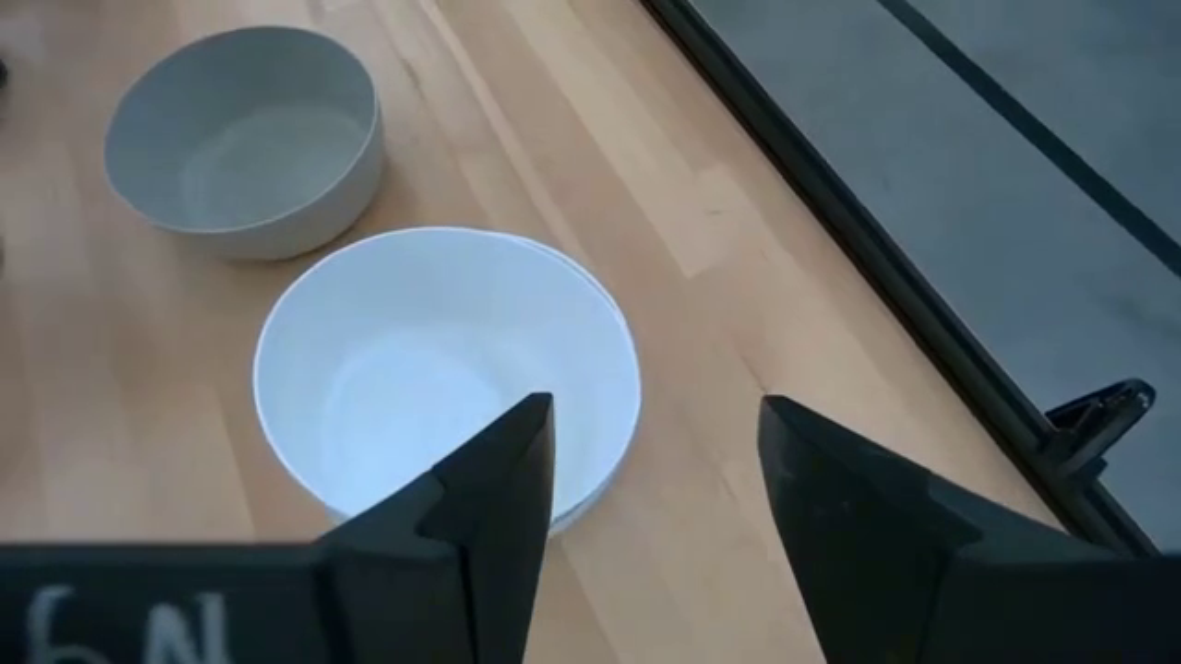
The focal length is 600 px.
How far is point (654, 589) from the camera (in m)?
0.302
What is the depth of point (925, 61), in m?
1.616
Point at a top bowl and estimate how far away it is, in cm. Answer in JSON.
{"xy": [244, 135], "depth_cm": 40.7}
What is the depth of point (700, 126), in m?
0.418
